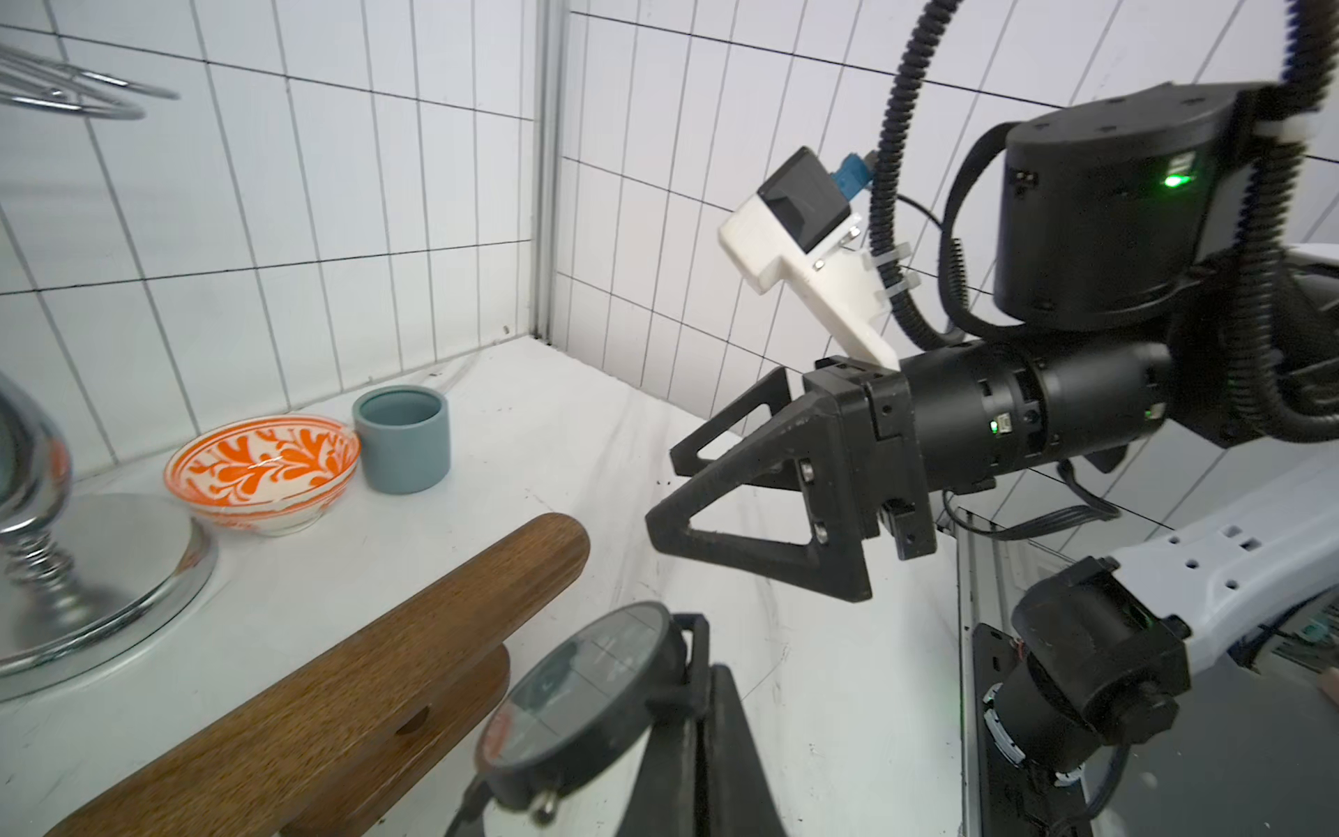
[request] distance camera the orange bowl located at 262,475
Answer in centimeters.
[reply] 38.7 cm.
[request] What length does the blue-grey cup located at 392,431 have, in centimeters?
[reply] 9.9 cm.
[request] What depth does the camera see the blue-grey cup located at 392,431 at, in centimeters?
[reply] 40.9 cm.
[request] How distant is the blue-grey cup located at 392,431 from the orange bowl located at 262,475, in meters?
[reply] 0.102 m.
